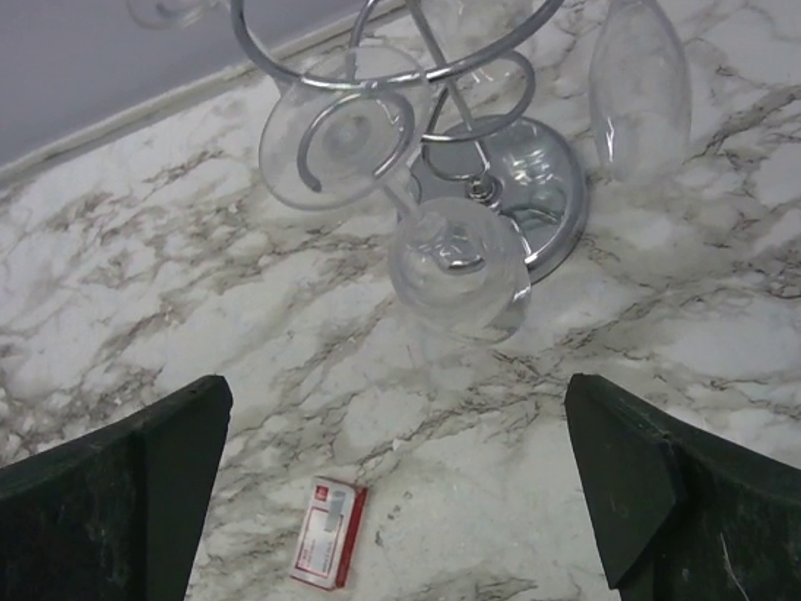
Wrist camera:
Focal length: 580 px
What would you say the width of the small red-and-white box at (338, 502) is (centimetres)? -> Approximately 3.9 cm.
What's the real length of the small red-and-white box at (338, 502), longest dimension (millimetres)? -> It measures roughly 69 mm.
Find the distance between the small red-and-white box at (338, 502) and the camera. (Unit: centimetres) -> 40.2 cm or so.
